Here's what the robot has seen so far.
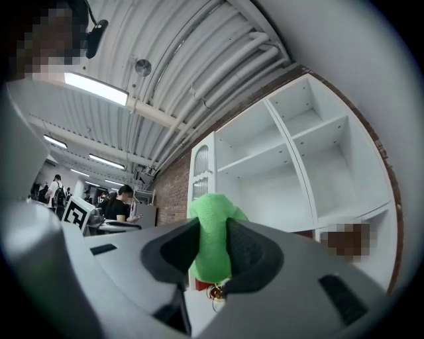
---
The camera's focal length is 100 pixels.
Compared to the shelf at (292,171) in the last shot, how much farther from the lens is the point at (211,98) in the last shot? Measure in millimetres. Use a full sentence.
How much farther the point at (211,98) in the last shot is than the shelf at (292,171) in the last shot from the camera: 581 mm.

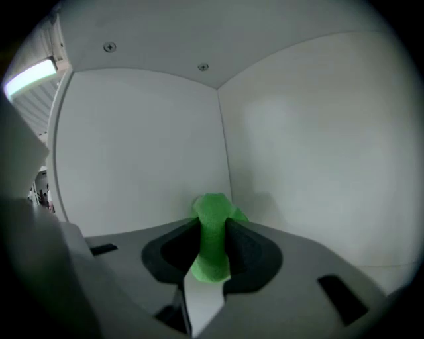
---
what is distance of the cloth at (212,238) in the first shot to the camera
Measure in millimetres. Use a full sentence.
Measured from the camera, the cloth at (212,238) in the first shot is 93 mm away.

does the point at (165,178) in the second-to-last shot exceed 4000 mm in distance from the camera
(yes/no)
No.

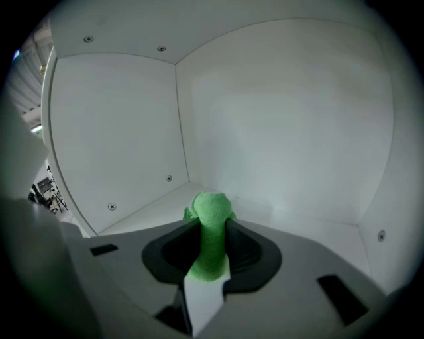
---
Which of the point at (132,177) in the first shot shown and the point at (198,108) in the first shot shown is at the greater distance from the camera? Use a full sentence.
Between the point at (132,177) in the first shot shown and the point at (198,108) in the first shot shown, the greater distance from the camera belongs to the point at (132,177) in the first shot shown.

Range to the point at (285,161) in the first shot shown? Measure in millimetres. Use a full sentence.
The distance between the camera and the point at (285,161) in the first shot shown comes out to 486 mm.

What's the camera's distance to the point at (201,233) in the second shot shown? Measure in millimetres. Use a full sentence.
Looking through the camera, the point at (201,233) in the second shot shown is about 96 mm away.

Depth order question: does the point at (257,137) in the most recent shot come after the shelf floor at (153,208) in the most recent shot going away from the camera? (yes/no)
No.

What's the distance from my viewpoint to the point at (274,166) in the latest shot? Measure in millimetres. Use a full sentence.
Seen from the camera, the point at (274,166) in the latest shot lies at a depth of 138 mm.

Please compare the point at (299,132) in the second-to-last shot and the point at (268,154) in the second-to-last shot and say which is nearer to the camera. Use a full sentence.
Between the point at (299,132) in the second-to-last shot and the point at (268,154) in the second-to-last shot, the one closer to the camera is the point at (299,132) in the second-to-last shot.

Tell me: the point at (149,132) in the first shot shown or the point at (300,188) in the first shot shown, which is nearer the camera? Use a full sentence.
Checking the point at (149,132) in the first shot shown against the point at (300,188) in the first shot shown, the one with less depth is the point at (300,188) in the first shot shown.

